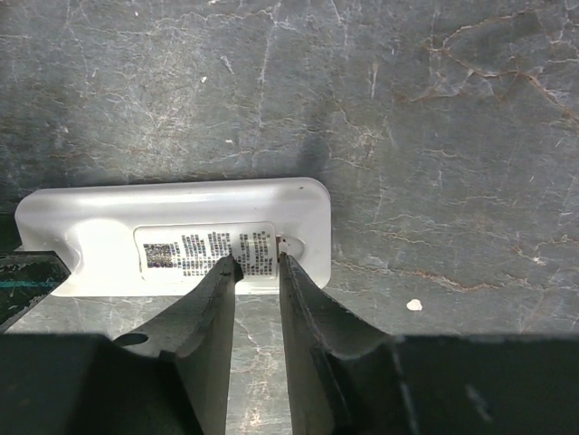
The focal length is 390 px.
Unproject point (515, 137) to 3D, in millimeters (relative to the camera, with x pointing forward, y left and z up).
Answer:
(158, -88, 31)

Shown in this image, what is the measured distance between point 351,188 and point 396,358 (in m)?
0.136

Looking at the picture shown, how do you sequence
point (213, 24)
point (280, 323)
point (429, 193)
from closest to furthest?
point (213, 24), point (429, 193), point (280, 323)

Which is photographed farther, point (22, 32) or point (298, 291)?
point (22, 32)

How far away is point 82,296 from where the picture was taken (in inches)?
6.80

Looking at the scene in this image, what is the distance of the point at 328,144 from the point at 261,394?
0.446ft

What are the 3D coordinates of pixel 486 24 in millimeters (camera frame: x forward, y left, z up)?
(144, -70, 69)

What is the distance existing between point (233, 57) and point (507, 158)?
115 millimetres

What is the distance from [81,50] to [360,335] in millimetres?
149

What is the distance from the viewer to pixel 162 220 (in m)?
0.154

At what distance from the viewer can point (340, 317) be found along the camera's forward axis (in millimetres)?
88

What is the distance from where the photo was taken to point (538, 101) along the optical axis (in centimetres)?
15.3

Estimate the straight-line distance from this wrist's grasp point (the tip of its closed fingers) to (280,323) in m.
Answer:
0.055

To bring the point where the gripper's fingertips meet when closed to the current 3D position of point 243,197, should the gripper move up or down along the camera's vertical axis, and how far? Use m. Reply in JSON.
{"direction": "up", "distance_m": 0.026}

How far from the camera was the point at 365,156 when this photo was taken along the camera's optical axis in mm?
162

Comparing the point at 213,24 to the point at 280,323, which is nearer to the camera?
the point at 213,24

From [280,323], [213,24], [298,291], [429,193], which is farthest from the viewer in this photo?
[280,323]

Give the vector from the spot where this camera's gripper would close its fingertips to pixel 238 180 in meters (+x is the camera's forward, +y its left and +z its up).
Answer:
(0.013, 0.009, 0.033)

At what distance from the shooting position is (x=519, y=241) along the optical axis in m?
0.174

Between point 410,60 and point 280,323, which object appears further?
point 280,323

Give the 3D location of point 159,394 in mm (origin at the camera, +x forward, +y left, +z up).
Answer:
(49, 17, -23)

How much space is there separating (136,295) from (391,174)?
132mm

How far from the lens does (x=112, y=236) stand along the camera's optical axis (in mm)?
156

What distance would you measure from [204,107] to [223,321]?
3.59 inches

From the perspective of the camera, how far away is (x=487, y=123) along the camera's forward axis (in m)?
0.157

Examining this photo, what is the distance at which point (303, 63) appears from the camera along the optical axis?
149 millimetres

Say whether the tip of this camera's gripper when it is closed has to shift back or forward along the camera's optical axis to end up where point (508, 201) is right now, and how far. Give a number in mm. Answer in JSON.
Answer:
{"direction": "forward", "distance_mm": 19}
